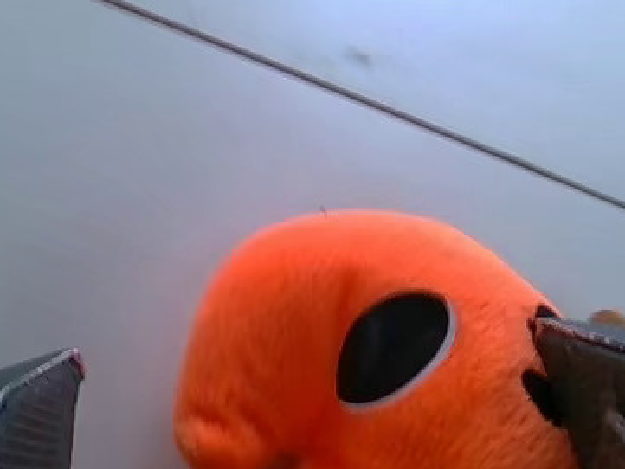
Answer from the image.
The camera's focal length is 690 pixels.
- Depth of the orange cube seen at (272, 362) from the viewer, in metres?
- not in view
